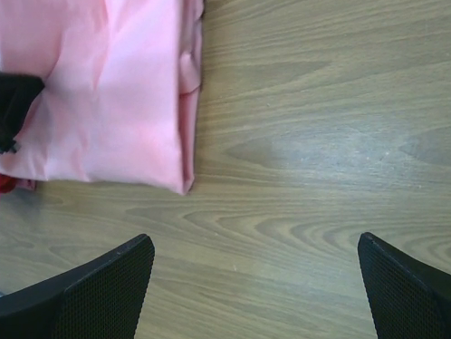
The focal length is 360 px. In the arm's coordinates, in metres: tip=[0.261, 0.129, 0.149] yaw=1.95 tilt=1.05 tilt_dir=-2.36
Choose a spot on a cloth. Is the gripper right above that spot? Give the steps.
Cloth: at (111, 43)
Spot straight below the gripper: (364, 229)
Gap right in the picture ≈ -0.239 m
Gap up in the picture ≈ 0.189 m
Picture right, in the arm's axes = (cos(yaw), sin(yaw)) = (cos(1.95), sin(1.95)) = (-0.370, 0.929)
Picture up, in the arm's axes = (-sin(yaw), cos(yaw)) = (-0.929, -0.370)
Move = gap right * picture right + gap up * picture up = -0.239 * (-0.370, 0.929) + 0.189 * (-0.929, -0.370) = (-0.087, -0.292) m
New position = tip + move = (0.261, 0.129) + (-0.087, -0.292) = (0.174, -0.163) m
Length of the move = sqrt((-0.087)^2 + (-0.292)^2) = 0.305 m
Lined up (within 0.02 m)? 0.305 >= 0.02, so no
